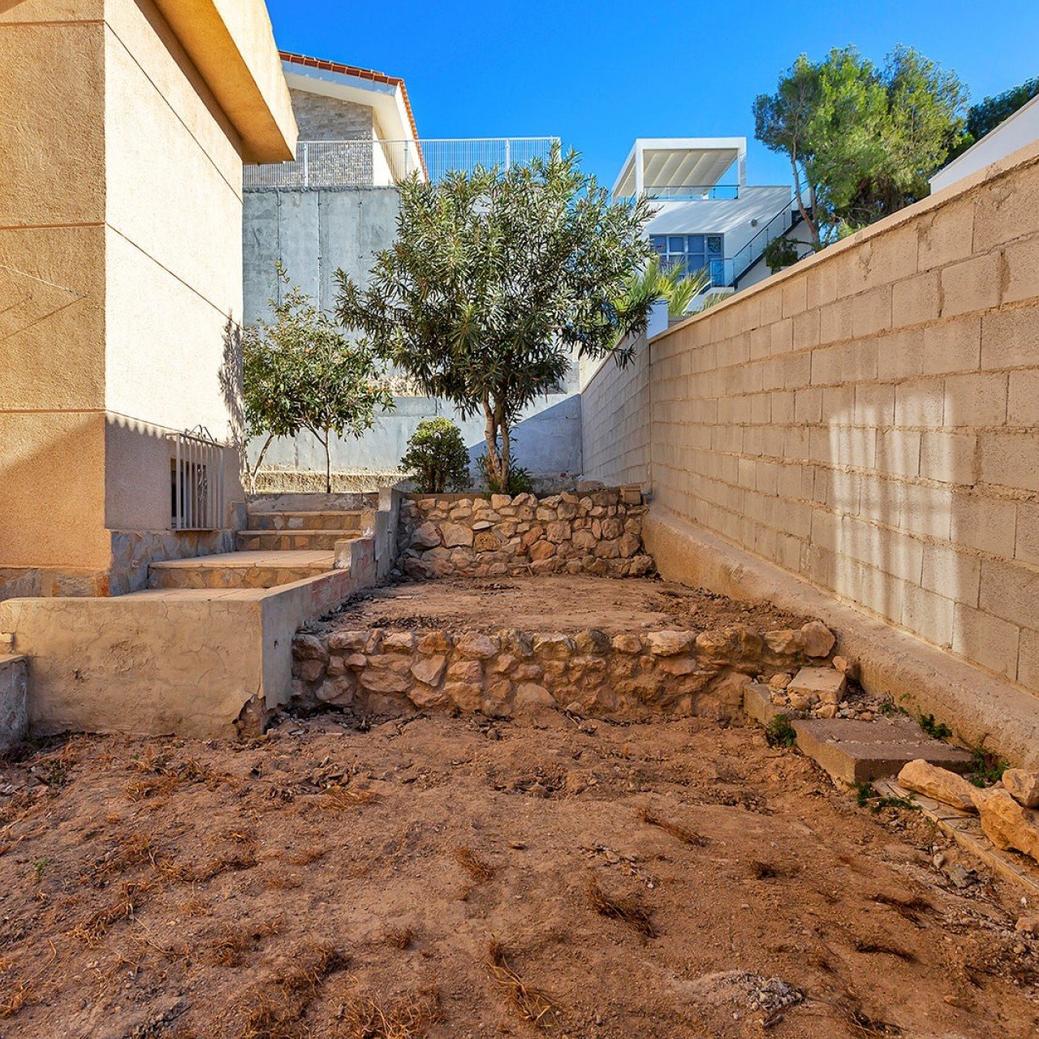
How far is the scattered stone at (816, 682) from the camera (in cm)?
386.9
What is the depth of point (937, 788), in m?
2.861
